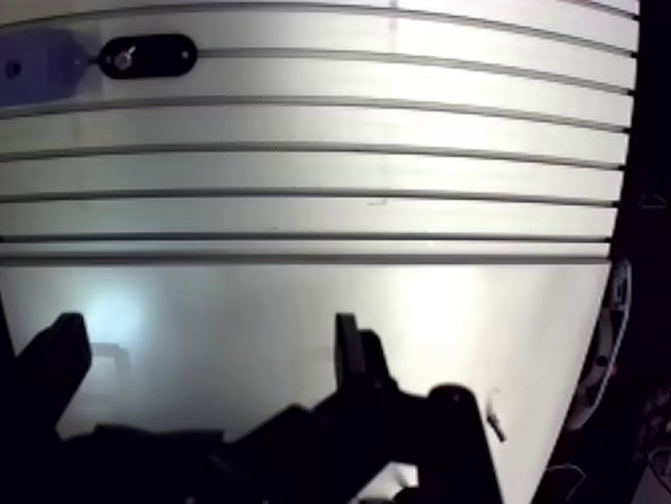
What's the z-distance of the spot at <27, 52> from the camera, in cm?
The depth is 39.7 cm.

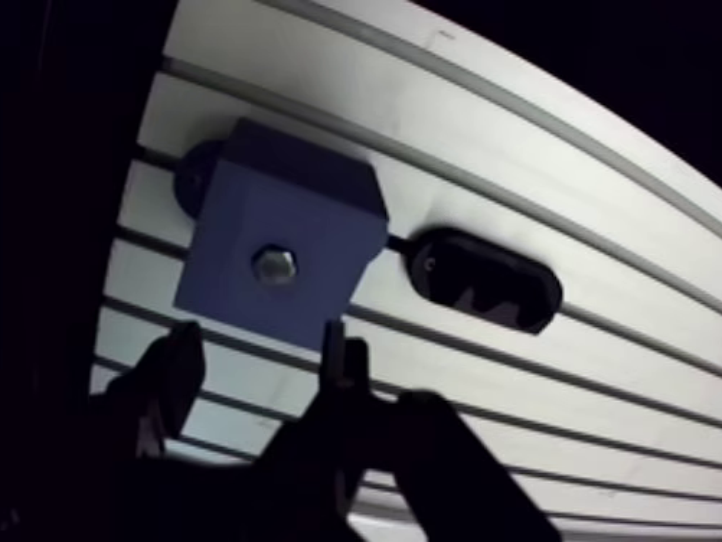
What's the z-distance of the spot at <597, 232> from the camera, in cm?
The depth is 31.9 cm.

